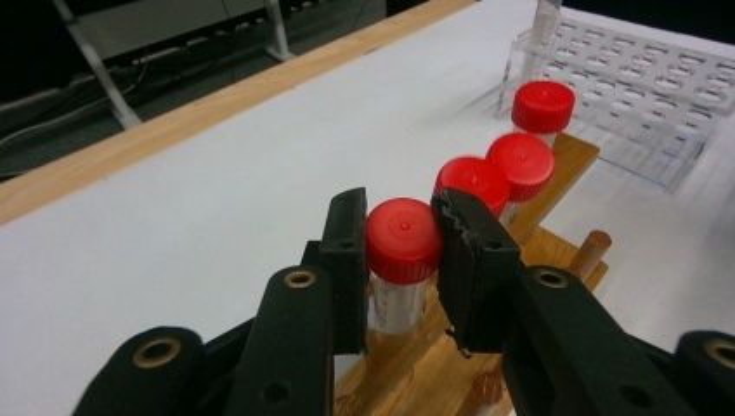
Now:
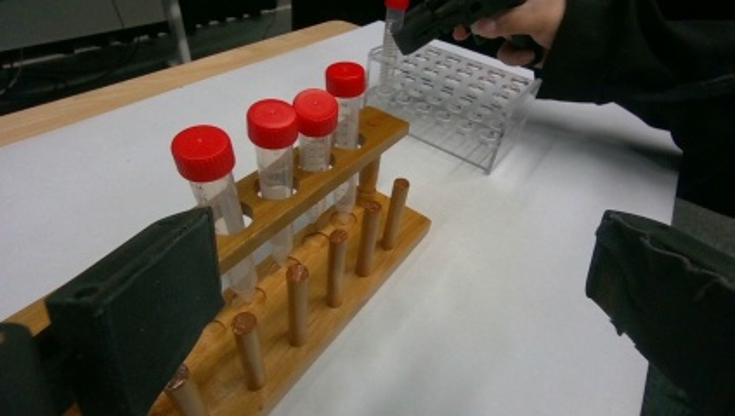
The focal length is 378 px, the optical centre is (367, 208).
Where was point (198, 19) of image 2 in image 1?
[292, 2]
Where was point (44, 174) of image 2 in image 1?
[173, 193]
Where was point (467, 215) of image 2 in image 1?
[650, 254]
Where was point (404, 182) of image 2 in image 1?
[604, 237]
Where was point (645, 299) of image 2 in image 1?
on the gripper
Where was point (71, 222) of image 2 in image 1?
[200, 250]
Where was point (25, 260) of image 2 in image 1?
[162, 293]
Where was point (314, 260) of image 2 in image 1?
hidden
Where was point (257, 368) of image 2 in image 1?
out of view
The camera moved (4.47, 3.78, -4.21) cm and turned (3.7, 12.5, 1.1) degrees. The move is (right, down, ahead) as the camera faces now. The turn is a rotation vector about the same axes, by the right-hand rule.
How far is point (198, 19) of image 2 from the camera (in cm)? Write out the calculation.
In image 1: (292, 2)
Lens distortion: small
With the camera's turn undone = (292, 2) rotated by (-3.7, -12.5, -1.1) degrees = (201, 22)
Shift in x = 201 − 198 = 3 px, too small to triangulate
Depth by eye ≈ 210.7 cm
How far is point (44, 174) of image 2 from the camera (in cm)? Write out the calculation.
In image 1: (173, 193)
Lens distortion: small
With the camera's turn undone = (173, 193) rotated by (-3.7, -12.5, -1.1) degrees = (54, 222)
Shift in y = 222 − 174 = 48 px
Pixels from centre = 222 − 208 = 14 px
Depth = (focal length × move down − pixels from centre × move ahead) / shift = (378 × 3.78 − 14 × (-4.21)) / 48 = (1428.84 − (-58.94)) / 48 = 1487.78 / 48 = 31.0 cm
